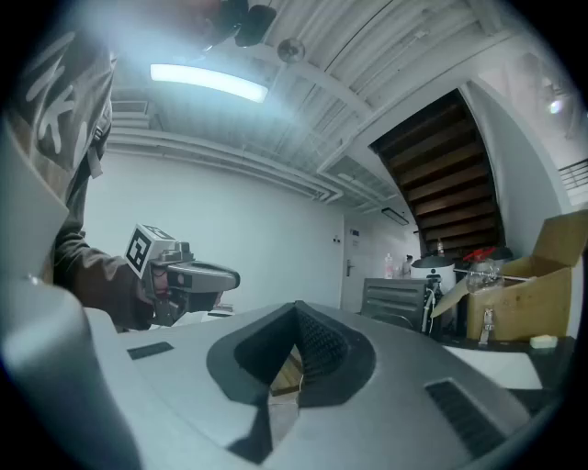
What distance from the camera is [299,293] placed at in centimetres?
209.8

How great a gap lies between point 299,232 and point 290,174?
0.95 metres

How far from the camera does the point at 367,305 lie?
39.38 inches

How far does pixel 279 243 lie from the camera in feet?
6.94

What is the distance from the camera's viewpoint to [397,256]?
12.218 feet

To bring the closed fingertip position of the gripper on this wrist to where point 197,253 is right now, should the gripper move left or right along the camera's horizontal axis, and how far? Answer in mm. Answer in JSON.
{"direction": "left", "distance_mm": 1258}

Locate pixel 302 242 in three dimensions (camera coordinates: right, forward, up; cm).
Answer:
(13.5, 230.3, -16.5)

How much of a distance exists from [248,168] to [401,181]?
2262mm

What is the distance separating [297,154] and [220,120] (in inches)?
48.29

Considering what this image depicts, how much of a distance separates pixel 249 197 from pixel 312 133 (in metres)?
1.26

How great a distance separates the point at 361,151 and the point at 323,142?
0.54 m

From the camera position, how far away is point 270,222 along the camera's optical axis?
6.926ft

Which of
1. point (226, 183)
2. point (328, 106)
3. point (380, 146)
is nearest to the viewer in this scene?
point (328, 106)

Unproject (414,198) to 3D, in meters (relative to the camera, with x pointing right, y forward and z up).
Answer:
(1.703, 1.571, 0.486)

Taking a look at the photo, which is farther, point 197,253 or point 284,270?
point 284,270

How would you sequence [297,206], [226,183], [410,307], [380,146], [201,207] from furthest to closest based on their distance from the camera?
[297,206], [226,183], [201,207], [380,146], [410,307]

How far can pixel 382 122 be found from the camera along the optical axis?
107.0 centimetres

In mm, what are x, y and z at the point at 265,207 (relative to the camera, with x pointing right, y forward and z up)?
(-463, 2118, 407)

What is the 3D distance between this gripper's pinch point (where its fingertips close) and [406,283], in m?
1.07

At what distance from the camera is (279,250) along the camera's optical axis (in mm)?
2095

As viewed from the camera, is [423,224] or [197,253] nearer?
[197,253]

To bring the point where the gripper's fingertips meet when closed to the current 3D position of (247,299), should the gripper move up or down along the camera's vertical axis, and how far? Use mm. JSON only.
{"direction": "down", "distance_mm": 862}

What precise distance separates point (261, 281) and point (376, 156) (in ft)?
7.65

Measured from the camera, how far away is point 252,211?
2.01 metres

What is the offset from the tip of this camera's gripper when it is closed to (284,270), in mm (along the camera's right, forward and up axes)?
(-150, 1959, -519)

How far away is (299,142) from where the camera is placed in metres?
1.78
